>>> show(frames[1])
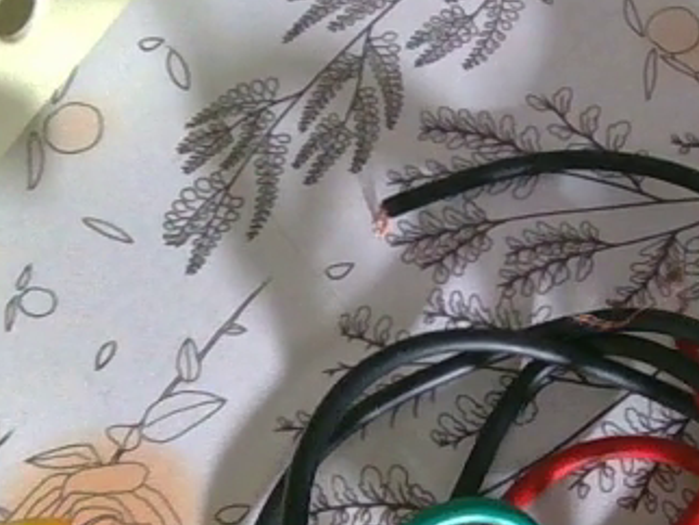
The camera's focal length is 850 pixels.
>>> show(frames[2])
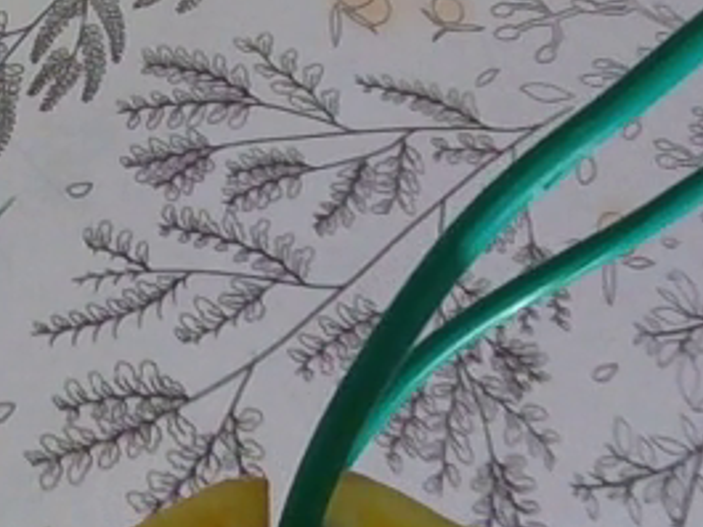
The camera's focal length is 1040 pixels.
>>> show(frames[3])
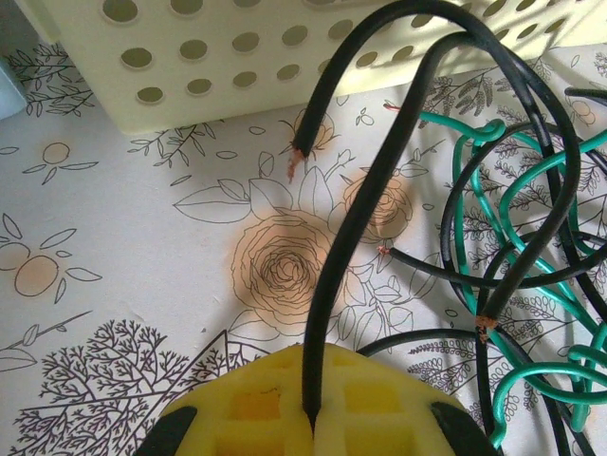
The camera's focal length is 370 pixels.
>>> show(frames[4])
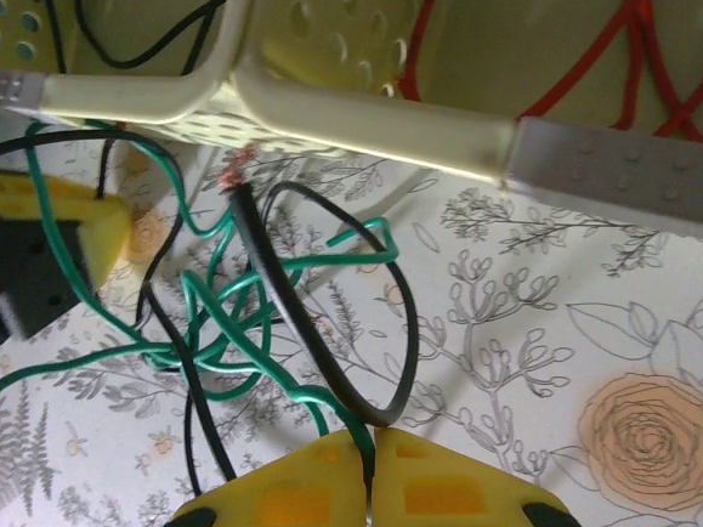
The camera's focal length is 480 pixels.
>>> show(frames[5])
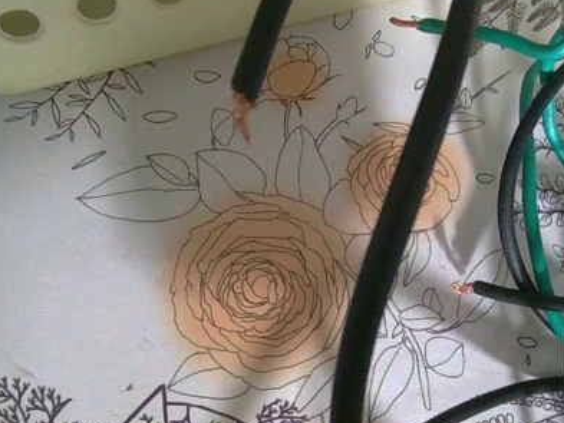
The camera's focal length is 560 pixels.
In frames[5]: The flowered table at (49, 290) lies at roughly 119 millimetres from the camera.
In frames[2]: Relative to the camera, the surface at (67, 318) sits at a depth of 158 millimetres.
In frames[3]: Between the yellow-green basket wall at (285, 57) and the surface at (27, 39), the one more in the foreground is the yellow-green basket wall at (285, 57).
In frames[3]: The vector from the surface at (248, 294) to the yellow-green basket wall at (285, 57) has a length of 76 millimetres.
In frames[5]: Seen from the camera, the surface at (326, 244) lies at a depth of 125 millimetres.
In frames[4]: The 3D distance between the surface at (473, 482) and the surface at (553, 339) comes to 91 millimetres.
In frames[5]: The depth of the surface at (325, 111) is 139 millimetres.
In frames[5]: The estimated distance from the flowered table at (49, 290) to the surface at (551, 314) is 106 millimetres.
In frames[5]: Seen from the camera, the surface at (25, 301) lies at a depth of 118 millimetres.
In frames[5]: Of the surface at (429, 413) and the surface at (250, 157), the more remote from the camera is the surface at (250, 157).
